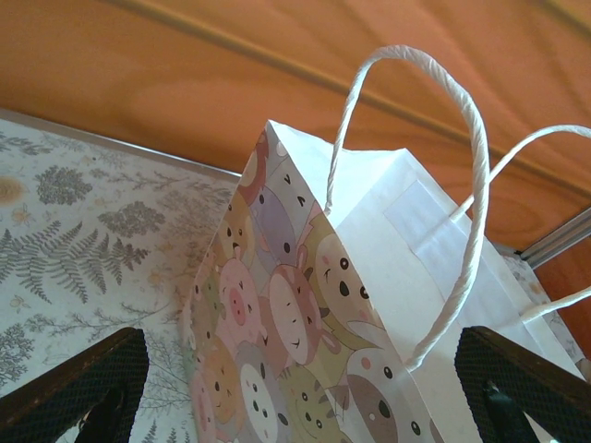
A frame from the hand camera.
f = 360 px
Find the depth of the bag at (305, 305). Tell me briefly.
Roughly 18.5 centimetres from the viewpoint.
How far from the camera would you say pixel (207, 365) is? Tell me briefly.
29.7 centimetres.
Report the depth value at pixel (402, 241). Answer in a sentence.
Its depth is about 27.2 centimetres.
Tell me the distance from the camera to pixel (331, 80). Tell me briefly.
50.3 centimetres from the camera.
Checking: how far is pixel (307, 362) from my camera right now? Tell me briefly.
Roughly 18.6 centimetres from the viewpoint.
